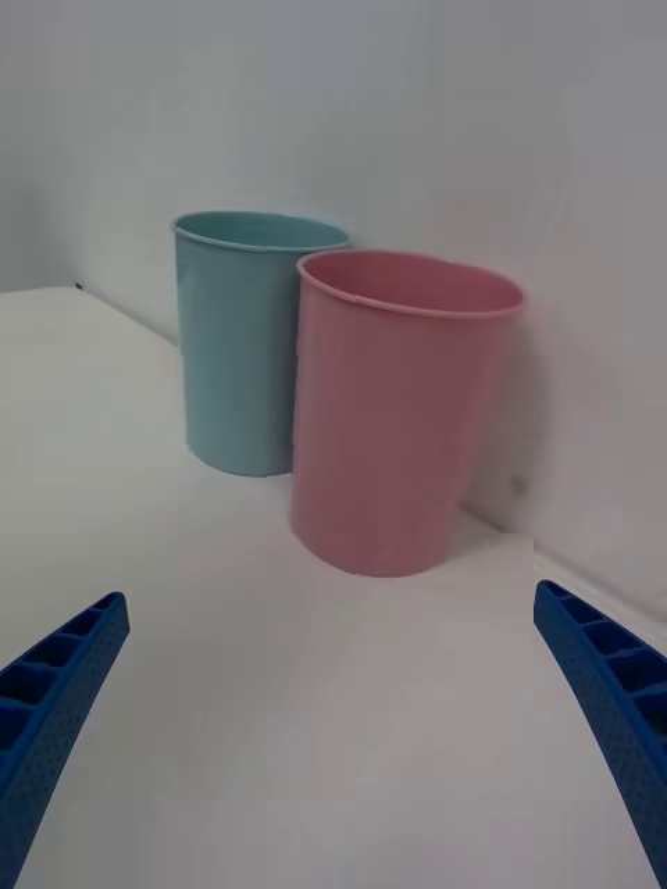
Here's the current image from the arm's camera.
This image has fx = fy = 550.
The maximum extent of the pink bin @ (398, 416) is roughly twenty-six centimetres.
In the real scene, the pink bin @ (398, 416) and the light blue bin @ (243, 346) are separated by seventeen centimetres, point to point.
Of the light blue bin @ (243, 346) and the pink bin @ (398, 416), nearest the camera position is the pink bin.
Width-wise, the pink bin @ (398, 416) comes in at fifteen centimetres.
